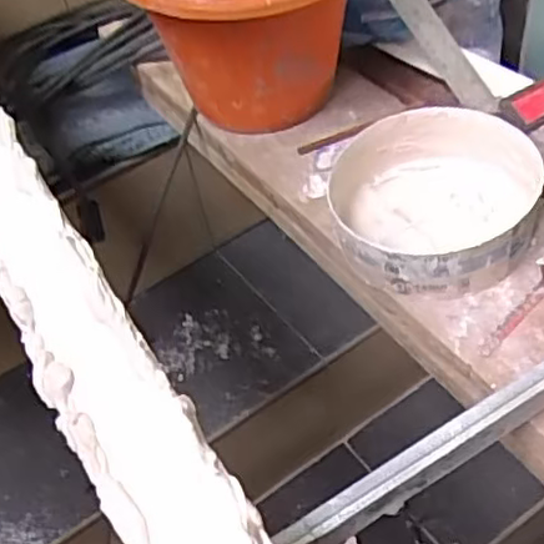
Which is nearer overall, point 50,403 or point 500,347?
point 50,403

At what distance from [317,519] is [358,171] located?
0.38 metres

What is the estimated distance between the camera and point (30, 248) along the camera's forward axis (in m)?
0.58

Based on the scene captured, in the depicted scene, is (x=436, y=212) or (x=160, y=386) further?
(x=436, y=212)

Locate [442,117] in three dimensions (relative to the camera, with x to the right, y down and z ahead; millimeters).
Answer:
(160, -140, 726)

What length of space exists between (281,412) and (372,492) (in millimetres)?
503

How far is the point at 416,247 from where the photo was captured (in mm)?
691

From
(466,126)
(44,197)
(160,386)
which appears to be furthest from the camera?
(466,126)

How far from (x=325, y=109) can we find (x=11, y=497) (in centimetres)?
57.7

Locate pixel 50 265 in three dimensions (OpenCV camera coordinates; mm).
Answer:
(-157, -2, 568)

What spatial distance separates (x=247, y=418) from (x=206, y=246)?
29.2 cm

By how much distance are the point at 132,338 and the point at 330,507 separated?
0.17 meters

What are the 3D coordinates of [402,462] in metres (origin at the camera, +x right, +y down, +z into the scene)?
(0.087, 0.127, 0.491)

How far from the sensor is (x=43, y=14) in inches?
44.42

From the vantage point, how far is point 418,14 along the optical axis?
0.83 meters

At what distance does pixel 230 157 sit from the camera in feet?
2.79

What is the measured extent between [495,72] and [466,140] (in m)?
0.15

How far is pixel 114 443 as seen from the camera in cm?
47.5

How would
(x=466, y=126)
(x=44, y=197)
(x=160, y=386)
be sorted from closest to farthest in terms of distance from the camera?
1. (x=160, y=386)
2. (x=44, y=197)
3. (x=466, y=126)

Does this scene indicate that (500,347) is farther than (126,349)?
Yes

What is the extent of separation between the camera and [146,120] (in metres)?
0.99

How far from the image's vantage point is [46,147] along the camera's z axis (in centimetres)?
96.2

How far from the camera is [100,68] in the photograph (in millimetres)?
986
